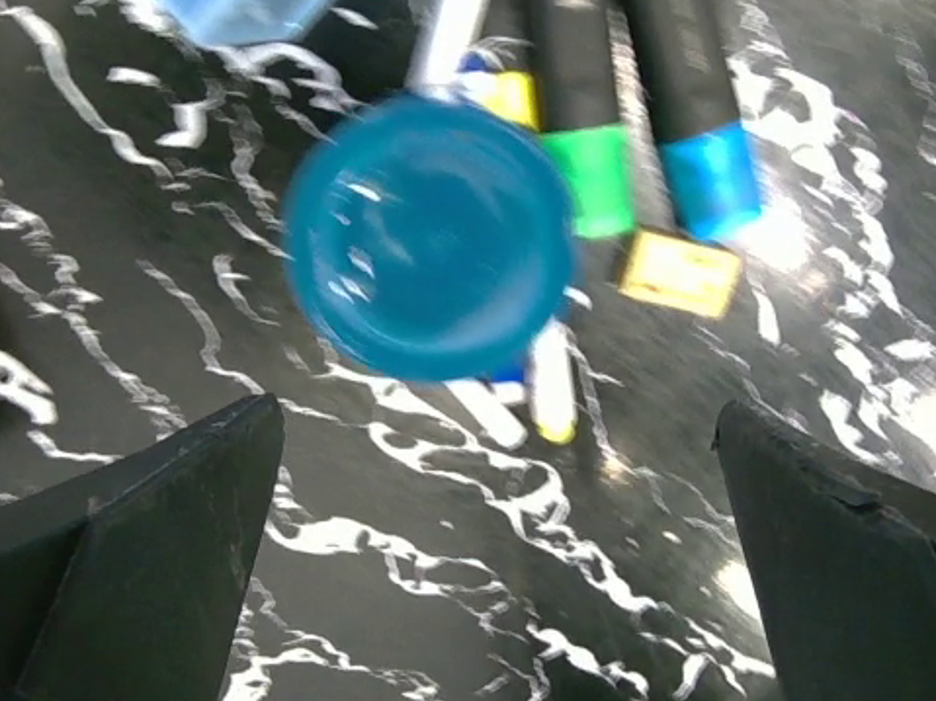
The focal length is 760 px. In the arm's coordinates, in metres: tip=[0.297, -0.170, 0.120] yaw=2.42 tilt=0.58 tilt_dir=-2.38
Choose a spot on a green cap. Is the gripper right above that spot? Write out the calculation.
Green cap: at (593, 157)
Where the gripper would land: (495, 357)
Gap right in the picture ≈ 0.032 m
Gap up in the picture ≈ 0.040 m
Picture right, in the arm's axes = (cos(yaw), sin(yaw)) = (cos(2.42), sin(2.42)) = (-0.751, 0.661)
Picture up, in the arm's axes = (-sin(yaw), cos(yaw)) = (-0.661, -0.751)
Move = gap right · picture right + gap up · picture up = 0.032 · (-0.751, 0.661) + 0.040 · (-0.661, -0.751) = (-0.050, -0.009) m
New position = tip + move = (0.297, -0.170) + (-0.050, -0.009) = (0.247, -0.179) m
Distance to move = √((-0.050)² + (-0.009)²) = 0.051 m
Lined up (within 0.02 m)? 0.051 ≥ 0.02, so no
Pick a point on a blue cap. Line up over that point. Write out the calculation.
Blue cap: at (432, 215)
Where the gripper would land: (495, 357)
Gap right in the picture ≈ -0.013 m
Gap up in the picture ≈ 0.033 m
Picture right, in the arm's axes = (cos(yaw), sin(yaw)) = (cos(2.42), sin(2.42)) = (-0.751, 0.661)
Picture up, in the arm's axes = (-sin(yaw), cos(yaw)) = (-0.661, -0.751)
Move = gap right · picture right + gap up · picture up = -0.013 · (-0.751, 0.661) + 0.033 · (-0.661, -0.751) = (-0.012, -0.033) m
New position = tip + move = (0.297, -0.170) + (-0.012, -0.033) = (0.285, -0.203) m
Distance to move = √((-0.012)² + (-0.033)²) = 0.035 m
Lined up to begin with (within 0.02 m)? 0.035 ≥ 0.02, so no
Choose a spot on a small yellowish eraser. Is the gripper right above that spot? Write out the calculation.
Small yellowish eraser: at (671, 272)
Where the gripper would land: (495, 357)
Gap right in the picture ≈ 0.060 m
Gap up in the picture ≈ 0.003 m
Picture right, in the arm's axes = (cos(yaw), sin(yaw)) = (cos(2.42), sin(2.42)) = (-0.751, 0.661)
Picture up, in the arm's axes = (-sin(yaw), cos(yaw)) = (-0.661, -0.751)
Move = gap right · picture right + gap up · picture up = 0.060 · (-0.751, 0.661) + 0.003 · (-0.661, -0.751) = (-0.047, 0.037) m
New position = tip + move = (0.297, -0.170) + (-0.047, 0.037) = (0.250, -0.133) m
Distance to move = √((-0.047)² + 0.037²) = 0.060 m
Lined up (within 0.02 m)? 0.060 ≥ 0.02, so no
